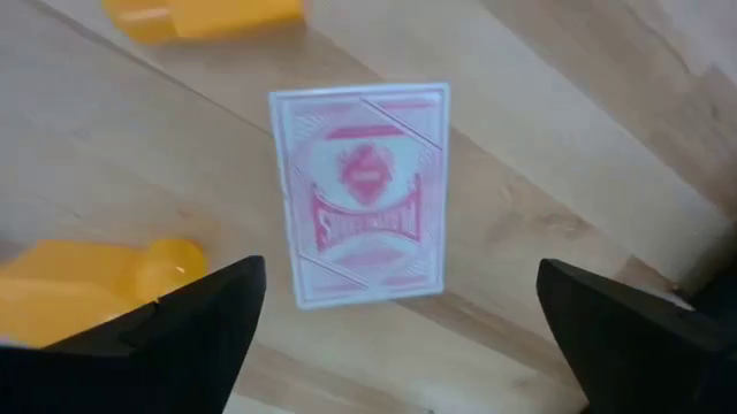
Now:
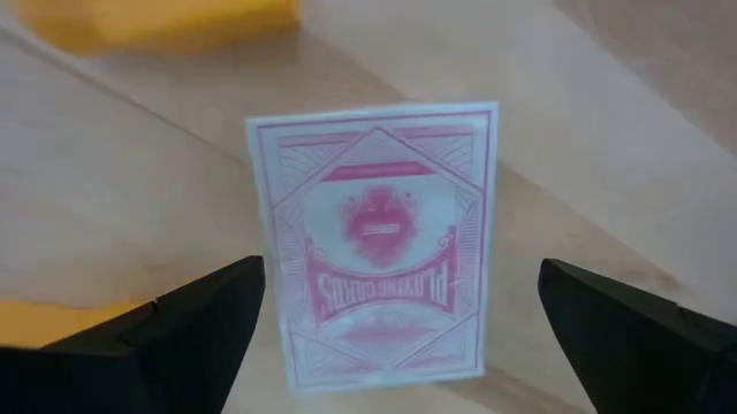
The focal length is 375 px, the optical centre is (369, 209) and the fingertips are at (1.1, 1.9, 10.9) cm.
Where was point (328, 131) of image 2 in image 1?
[328, 102]
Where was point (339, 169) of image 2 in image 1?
[335, 130]
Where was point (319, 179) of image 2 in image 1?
[321, 138]
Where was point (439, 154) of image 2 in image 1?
[408, 120]
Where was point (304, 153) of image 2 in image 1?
[310, 118]
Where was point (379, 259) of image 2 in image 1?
[365, 199]
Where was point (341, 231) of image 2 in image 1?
[337, 177]
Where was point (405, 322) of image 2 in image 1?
[384, 248]
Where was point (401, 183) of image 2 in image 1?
[380, 141]
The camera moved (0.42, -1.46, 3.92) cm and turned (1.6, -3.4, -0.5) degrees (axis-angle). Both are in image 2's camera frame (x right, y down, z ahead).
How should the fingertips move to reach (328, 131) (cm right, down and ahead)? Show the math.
Match in image 1: (328, 102)
Lens distortion: small
Without the rotation = (328, 102) rotated by (-1.6, 3.4, 0.5) degrees = (352, 113)
Disparity in x = 352 - 328 = 24 px
Pixels from centre = 352 - 369 = -17 px
Depth = (focal length * move right - pixels from centre * move ahead) / disparity = (375 * 0.42 - (-17) * 3.92) / 24 = (157.5 - (-66.64)) / 24 = 224.14 / 24 = 9.3 cm
Right of the camera = (x - centre x) * depth / focal length = (328 - 369) * 9.3 / 375 = -1.0 cm
Down from the camera = (y - centre y) * depth / focal length = (131 - 209) * 9.3 / 375 = -1.9 cm
Offset = (right, down, depth) - fingertips = (-1.0, -1.9, 9.3) - (1.1, 1.9, 10.9) = (-2.1, -3.8, -1.6) cm
Would the fingertips close on that exact spot? no
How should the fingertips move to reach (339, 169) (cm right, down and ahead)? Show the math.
Match in image 1: (335, 130)
Lens distortion: small
Without the rotation = (335, 130) rotated by (-1.6, 3.4, 0.5) degrees = (358, 141)
Disparity in y = 141 - 169 = -28 px
Pixels from centre = 141 - 209 = -68 px
Depth = (focal length * move down - pixels from centre * move ahead) / disparity = (375 * (-1.46) - (-68) * 3.92) / (-28) = (-547.5 - (-266.56)) / (-28) = -280.94 / (-28) = 10.0 cm
Right of the camera = (x - centre x) * depth / focal length = (339 - 369) * 10.0 / 375 = -0.8 cm
Down from the camera = (y - centre y) * depth / focal length = (169 - 209) * 10.0 / 375 = -1.1 cm
Offset = (right, down, depth) - fingertips = (-0.8, -1.1, 10.0) - (1.1, 1.9, 10.9) = (-1.9, -3.0, -0.9) cm
Would the fingertips close on that exact spot? no
